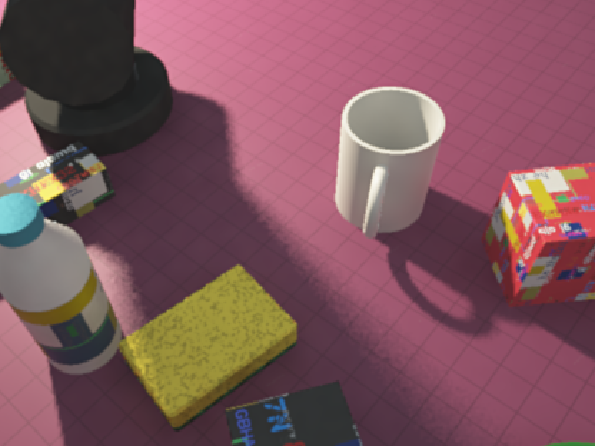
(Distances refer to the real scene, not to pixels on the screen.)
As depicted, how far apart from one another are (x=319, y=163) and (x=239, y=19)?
256mm

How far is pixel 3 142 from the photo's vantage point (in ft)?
1.88

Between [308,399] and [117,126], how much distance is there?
0.33m

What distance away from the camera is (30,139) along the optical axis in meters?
0.58

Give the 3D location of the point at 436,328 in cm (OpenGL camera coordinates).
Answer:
(10.2, -7.8, -44.5)

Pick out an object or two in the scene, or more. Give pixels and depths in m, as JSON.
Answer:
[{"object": "sponge", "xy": [208, 346], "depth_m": 0.401}, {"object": "bottle", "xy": [52, 286], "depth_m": 0.339}]

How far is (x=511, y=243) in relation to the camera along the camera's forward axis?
0.44 meters

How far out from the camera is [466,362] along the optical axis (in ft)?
1.40

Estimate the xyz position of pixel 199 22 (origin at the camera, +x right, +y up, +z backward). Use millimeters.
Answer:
(-117, 237, -704)

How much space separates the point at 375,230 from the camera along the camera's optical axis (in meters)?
0.45

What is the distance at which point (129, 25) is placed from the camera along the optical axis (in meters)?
0.49

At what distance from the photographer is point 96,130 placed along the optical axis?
1.753 feet

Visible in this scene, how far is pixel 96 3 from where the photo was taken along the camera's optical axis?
0.46 meters
